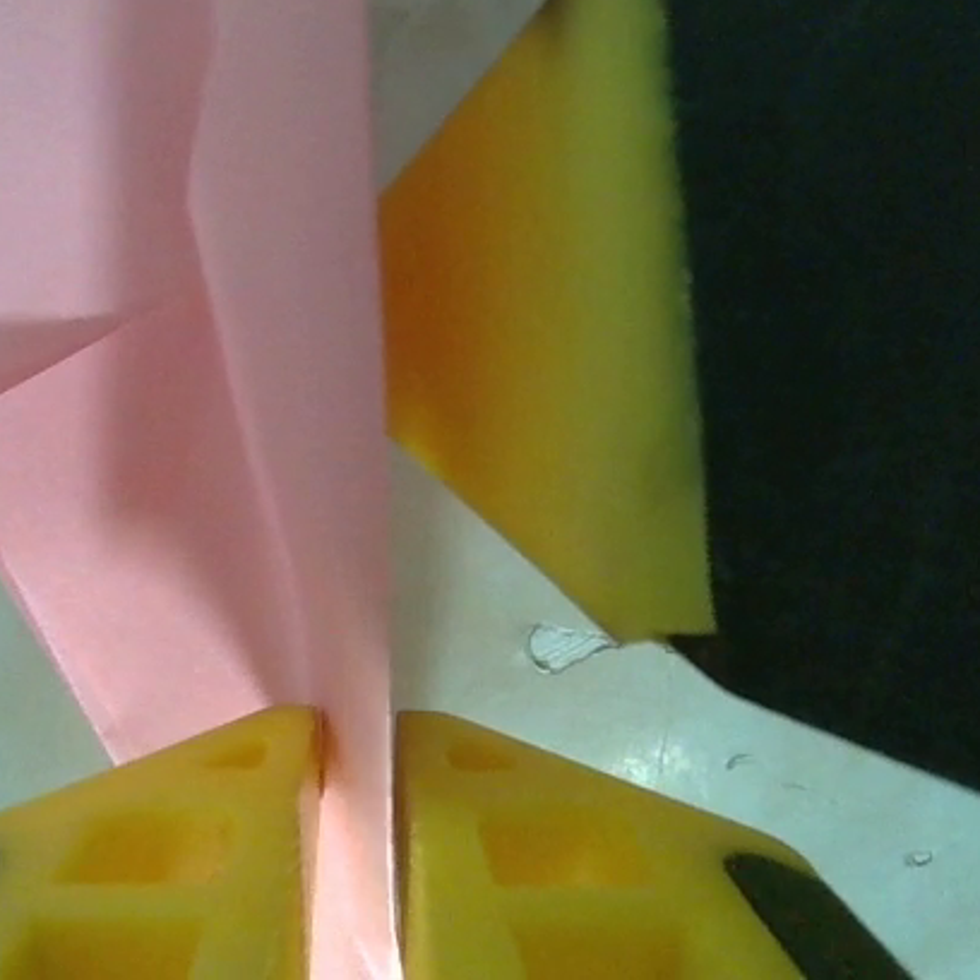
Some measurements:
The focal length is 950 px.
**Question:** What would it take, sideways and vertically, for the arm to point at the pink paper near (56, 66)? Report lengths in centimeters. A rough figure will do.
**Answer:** 3 left and 6 up

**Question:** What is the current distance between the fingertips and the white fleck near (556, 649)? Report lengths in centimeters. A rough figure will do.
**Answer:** 3

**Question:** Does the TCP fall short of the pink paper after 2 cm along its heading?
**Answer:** yes

